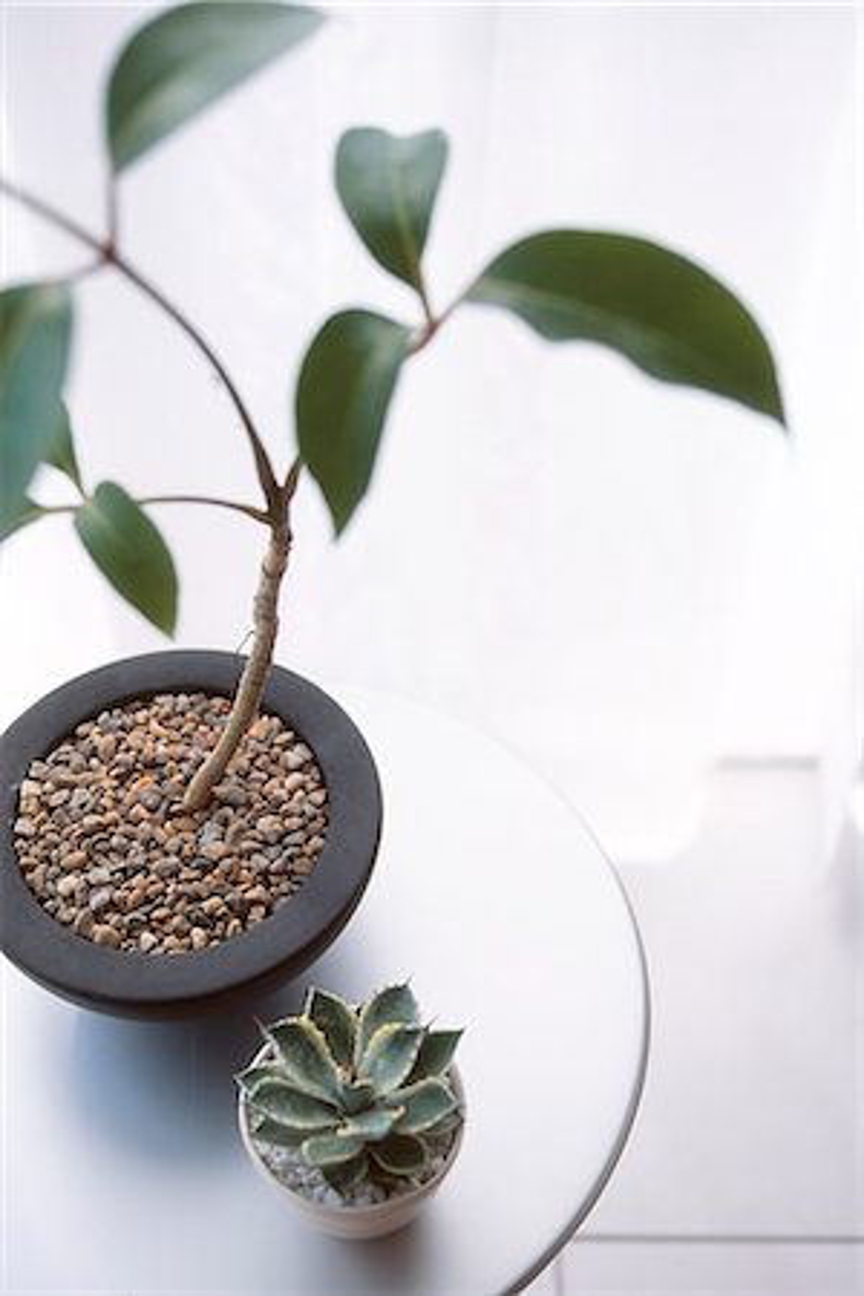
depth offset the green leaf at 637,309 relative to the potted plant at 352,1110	-114 mm.
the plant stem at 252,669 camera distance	884 mm.
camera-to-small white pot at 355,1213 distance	850 mm.
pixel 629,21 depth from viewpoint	1002 mm.
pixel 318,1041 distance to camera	856 mm.
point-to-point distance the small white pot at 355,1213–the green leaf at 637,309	345 mm.
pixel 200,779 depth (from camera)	926 mm.
